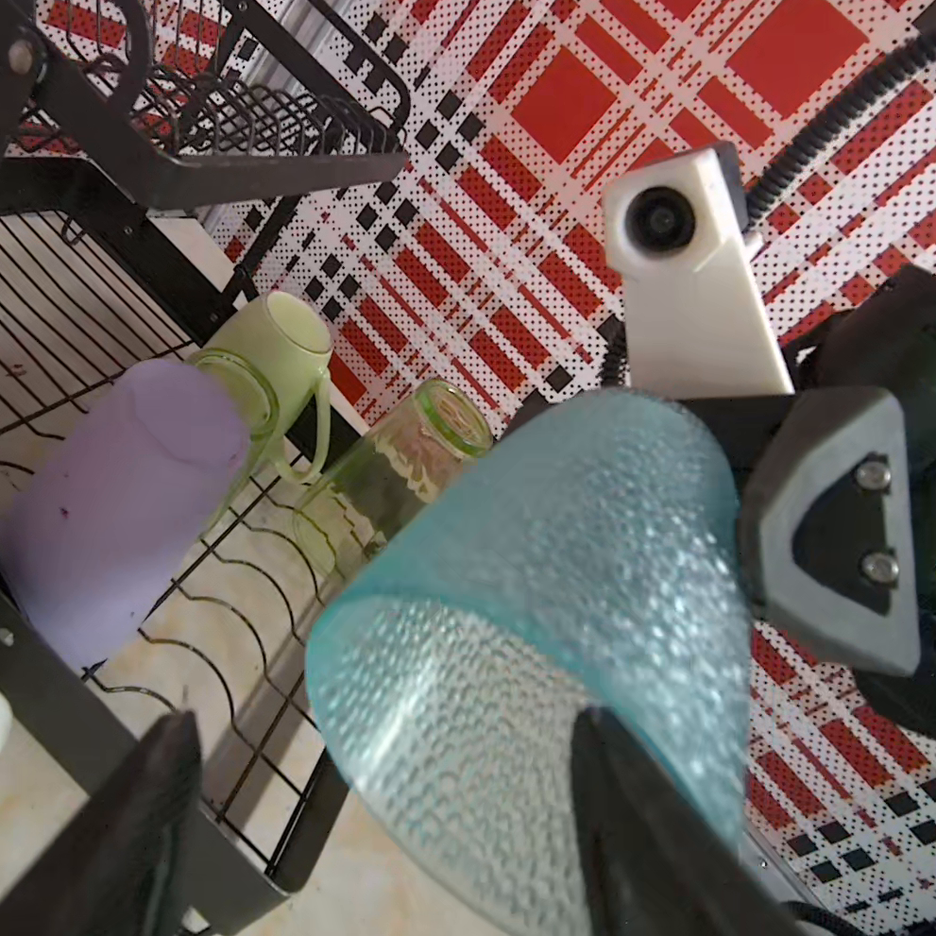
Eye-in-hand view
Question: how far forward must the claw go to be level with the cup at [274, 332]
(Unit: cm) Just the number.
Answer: 32.2

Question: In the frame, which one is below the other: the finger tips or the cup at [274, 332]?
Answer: the finger tips

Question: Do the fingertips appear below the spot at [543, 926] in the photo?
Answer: no

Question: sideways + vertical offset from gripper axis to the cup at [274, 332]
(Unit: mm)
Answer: left by 70, down by 71

